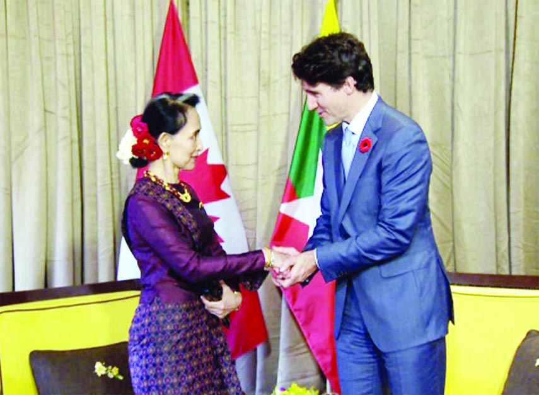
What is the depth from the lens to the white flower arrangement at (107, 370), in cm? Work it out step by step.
Edge pixels: (94, 372), (123, 376)
Physical size across the line of sight ≈ 12.0 cm
Apparent size = √((123 − 94)² + (376 − 372)²) = 29 px
Focal length ≈ 660 px
Distance = focal length × physical size / apparent size = 660 × 12.0 / 29 = 273.1 cm
